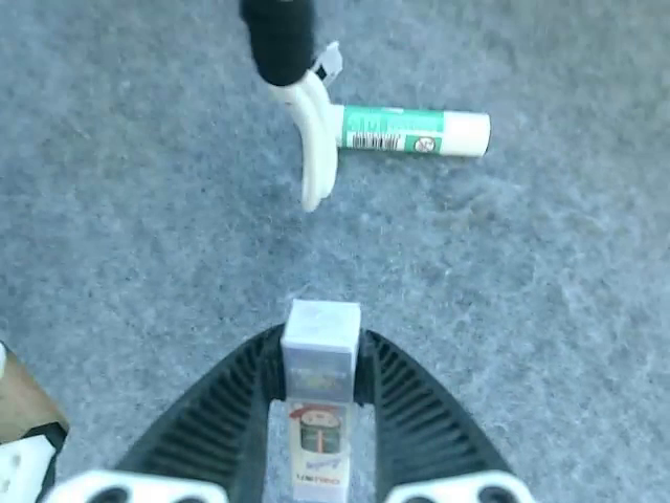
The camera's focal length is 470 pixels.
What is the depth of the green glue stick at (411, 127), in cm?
21.9
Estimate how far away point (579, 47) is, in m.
0.25
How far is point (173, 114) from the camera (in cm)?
23.8
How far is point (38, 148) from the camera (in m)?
0.23
